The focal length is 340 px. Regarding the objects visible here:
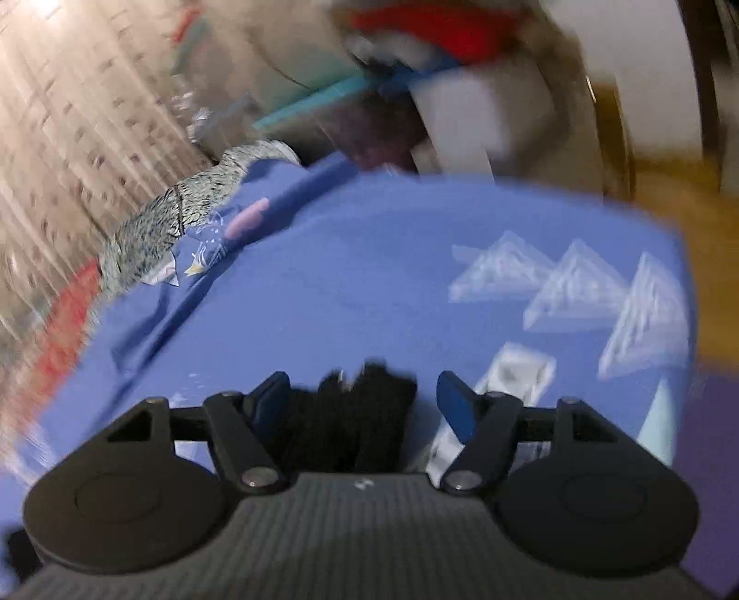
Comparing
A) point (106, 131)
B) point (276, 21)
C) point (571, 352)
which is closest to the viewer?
point (571, 352)

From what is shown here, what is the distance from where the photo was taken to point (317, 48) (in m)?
0.35

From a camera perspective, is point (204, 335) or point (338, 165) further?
point (338, 165)

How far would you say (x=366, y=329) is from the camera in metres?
0.20

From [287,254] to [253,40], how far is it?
0.40 m

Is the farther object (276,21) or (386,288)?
(276,21)

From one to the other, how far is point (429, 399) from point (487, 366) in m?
0.03

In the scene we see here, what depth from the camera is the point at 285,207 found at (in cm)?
37.5

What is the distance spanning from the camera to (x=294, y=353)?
21.4 centimetres

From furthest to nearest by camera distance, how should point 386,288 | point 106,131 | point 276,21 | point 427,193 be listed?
1. point 106,131
2. point 276,21
3. point 427,193
4. point 386,288

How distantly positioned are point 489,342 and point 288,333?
0.449 ft

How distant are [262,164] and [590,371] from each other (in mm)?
441

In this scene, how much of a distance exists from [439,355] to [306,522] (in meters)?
0.12

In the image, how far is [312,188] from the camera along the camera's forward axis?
1.226 ft

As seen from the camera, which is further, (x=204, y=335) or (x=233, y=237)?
(x=233, y=237)

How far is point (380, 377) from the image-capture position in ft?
0.46

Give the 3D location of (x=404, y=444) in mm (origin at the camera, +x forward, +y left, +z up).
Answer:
(131, -18, -60)

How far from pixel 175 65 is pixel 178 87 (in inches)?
3.24

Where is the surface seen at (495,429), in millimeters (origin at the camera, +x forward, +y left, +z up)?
(72, -31, -31)

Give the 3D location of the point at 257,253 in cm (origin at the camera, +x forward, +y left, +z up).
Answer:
(35.5, 11.1, 4.6)

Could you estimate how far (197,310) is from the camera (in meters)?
0.35

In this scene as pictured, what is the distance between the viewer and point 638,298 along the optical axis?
0.400ft

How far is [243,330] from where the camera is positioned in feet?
0.88
